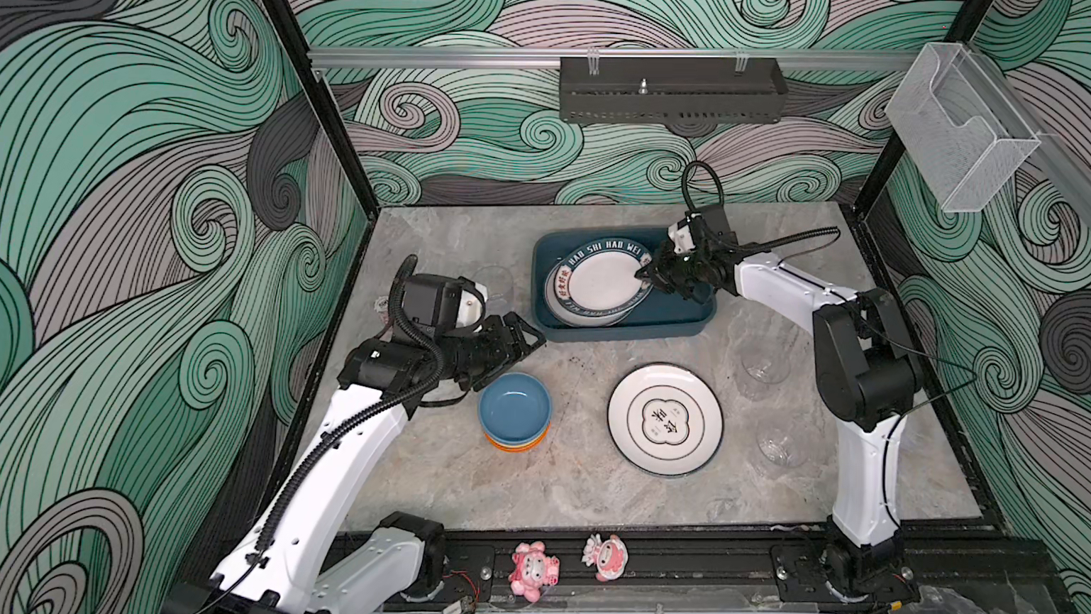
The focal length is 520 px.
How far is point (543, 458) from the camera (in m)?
0.863
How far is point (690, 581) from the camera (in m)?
0.751
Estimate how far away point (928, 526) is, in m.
0.814
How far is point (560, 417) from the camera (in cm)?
90.9
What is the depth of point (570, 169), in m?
1.202
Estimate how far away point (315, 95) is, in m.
1.022
